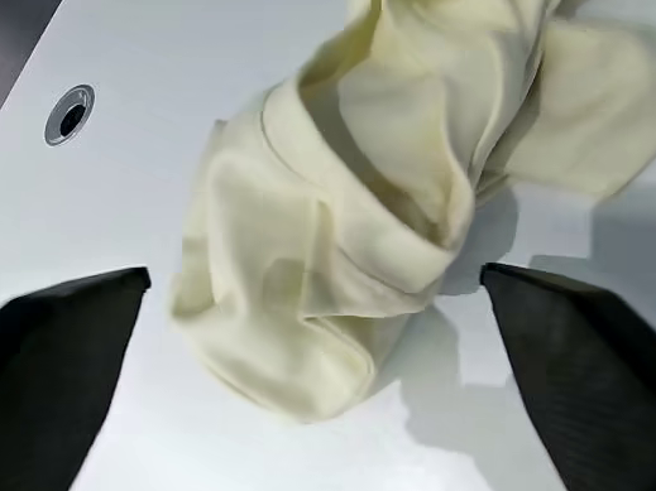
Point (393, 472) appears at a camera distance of 13.6 cm.
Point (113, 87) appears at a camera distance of 35.2 cm.
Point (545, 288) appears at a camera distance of 7.3 cm.
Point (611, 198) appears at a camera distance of 13.4 cm.
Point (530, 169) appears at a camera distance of 14.8 cm.
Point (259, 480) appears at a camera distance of 16.2 cm.
